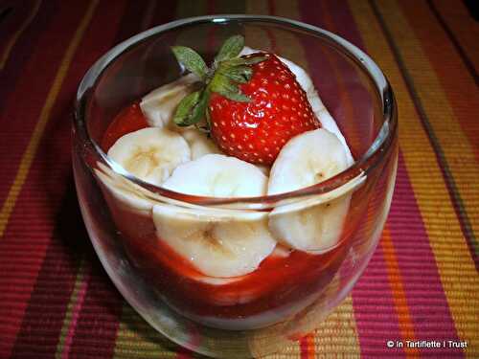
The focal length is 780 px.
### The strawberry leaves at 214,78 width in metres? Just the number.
0.029

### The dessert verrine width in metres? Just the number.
0.077

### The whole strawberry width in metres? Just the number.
0.029

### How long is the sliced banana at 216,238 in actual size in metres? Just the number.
0.030

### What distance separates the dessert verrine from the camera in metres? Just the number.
0.210

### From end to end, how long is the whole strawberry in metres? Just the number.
0.042

